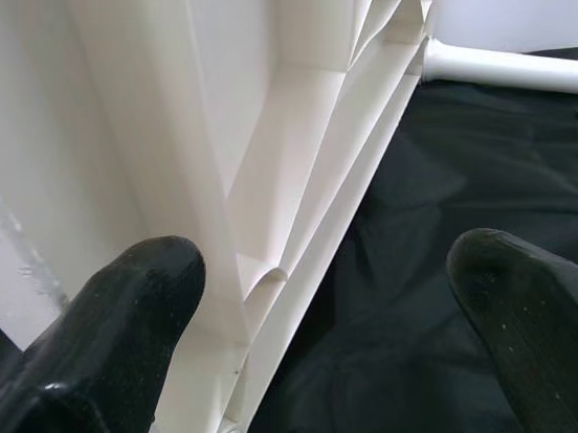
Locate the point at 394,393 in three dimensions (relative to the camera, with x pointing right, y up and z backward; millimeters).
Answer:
(51, -86, -204)

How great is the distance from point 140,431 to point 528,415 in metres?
0.07

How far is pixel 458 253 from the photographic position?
0.10 m

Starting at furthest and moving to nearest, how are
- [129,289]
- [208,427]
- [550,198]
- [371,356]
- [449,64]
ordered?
[449,64] > [550,198] > [371,356] > [208,427] > [129,289]

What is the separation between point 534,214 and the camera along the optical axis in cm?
30.2

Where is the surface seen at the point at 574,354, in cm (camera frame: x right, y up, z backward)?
(4.2, -2.0, -6.2)

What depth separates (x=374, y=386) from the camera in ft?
0.68

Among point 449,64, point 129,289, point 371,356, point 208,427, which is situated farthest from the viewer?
point 449,64

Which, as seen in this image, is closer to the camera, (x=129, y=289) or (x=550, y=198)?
(x=129, y=289)

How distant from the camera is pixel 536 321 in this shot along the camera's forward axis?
7.1 cm

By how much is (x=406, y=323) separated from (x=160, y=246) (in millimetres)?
183

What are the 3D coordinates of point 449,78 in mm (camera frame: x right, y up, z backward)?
(184, 158, -491)

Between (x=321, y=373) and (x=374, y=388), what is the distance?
0.03 meters

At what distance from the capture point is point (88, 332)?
0.06m

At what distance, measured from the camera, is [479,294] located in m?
0.09

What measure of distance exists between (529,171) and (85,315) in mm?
367

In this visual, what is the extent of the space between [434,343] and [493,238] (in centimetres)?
15.4

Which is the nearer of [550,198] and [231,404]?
[231,404]

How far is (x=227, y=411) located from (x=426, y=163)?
26.8 centimetres

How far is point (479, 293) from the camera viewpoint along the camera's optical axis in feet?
0.30

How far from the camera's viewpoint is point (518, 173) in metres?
0.34

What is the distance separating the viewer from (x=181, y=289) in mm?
86
